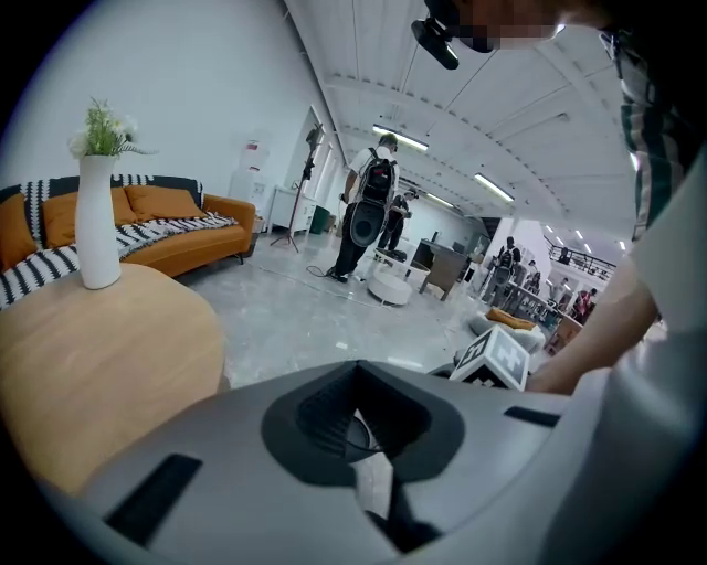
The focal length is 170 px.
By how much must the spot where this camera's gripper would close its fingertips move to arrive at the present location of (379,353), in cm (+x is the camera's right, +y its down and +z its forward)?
(14.2, 37.4, 82.7)

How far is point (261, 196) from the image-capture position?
5.346 ft

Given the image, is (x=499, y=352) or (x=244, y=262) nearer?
(x=499, y=352)

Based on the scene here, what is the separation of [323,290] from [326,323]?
1.446ft

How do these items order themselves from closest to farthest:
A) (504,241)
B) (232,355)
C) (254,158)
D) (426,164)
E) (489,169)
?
1. (232,355)
2. (254,158)
3. (489,169)
4. (426,164)
5. (504,241)

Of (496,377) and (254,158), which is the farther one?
(254,158)

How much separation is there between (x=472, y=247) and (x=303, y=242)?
230.88 inches

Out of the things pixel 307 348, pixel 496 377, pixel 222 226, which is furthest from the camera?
pixel 222 226

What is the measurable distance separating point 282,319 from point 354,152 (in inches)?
224.68

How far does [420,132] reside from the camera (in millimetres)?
2596

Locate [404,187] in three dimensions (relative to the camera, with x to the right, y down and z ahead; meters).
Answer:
(1.703, -3.200, 5.017)

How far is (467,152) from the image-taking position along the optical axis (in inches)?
98.68

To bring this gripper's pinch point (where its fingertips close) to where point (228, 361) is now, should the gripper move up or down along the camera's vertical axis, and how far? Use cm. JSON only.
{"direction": "down", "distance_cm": 27.6}

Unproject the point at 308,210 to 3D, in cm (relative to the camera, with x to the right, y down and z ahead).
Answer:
(-84.1, -133.6, 288.8)

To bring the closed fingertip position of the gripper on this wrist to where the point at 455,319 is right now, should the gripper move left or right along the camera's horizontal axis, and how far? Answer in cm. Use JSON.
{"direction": "right", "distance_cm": 125.6}

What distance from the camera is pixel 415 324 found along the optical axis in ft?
4.624

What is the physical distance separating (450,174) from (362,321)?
485.2 cm

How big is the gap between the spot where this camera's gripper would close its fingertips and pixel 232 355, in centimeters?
75.8

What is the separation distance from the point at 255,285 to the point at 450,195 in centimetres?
624.0

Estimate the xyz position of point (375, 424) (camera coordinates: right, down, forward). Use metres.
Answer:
(0.013, 0.088, 0.083)

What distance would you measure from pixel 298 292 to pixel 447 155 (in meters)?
4.328

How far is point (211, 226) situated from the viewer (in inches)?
32.88

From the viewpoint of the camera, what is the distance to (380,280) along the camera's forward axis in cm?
155.9

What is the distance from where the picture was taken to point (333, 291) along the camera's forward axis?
4.792 feet

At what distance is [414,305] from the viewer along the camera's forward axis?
1839 millimetres

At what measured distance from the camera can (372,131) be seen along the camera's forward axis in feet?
10.429

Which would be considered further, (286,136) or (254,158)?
(286,136)
